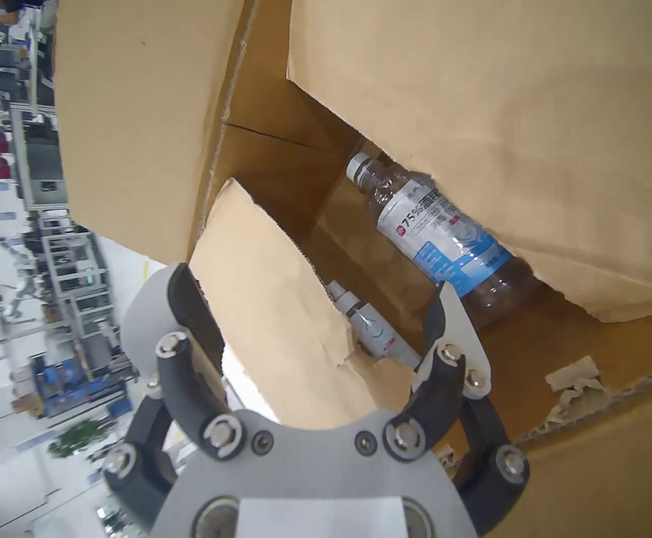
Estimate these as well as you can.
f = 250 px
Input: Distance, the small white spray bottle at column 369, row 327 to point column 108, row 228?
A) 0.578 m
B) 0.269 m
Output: B
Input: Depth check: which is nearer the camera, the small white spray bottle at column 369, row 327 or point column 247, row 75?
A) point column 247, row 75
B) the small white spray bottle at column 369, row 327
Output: A
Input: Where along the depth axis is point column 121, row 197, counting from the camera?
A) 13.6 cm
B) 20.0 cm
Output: B
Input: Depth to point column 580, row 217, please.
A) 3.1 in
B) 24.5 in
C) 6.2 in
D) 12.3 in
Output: A
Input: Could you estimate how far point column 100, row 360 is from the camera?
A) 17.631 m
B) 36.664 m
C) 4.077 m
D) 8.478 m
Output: C
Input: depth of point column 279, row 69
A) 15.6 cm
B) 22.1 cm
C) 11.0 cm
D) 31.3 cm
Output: A
